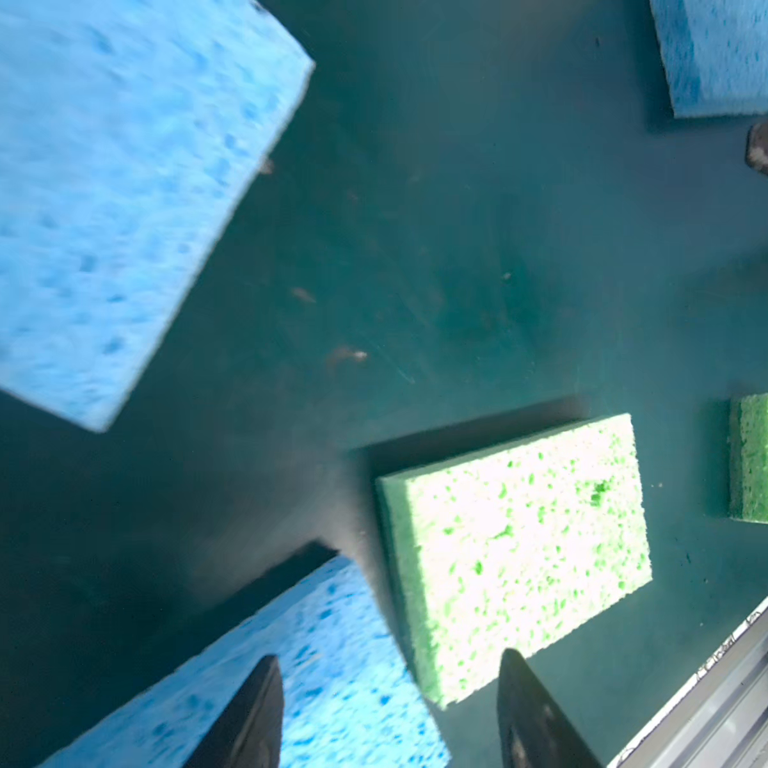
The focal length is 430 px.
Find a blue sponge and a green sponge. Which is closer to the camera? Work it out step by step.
Blue sponge: at (24, 150), depth: about 9.6 cm
Green sponge: at (520, 521), depth: about 15.4 cm
Depths: 9.6 < 15.4
Answer: blue sponge
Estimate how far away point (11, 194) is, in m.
0.095
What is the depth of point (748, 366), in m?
0.278
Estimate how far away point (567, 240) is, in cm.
20.0
